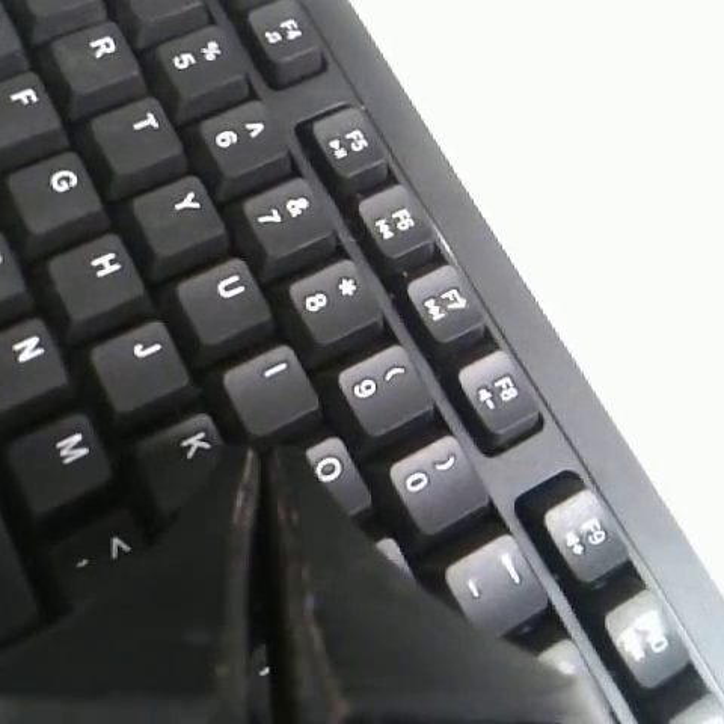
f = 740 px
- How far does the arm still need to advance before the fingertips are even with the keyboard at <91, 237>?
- Roughly 3.8 cm.
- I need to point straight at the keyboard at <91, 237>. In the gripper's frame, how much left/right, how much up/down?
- It's 3.2 cm left and 4.1 cm up.
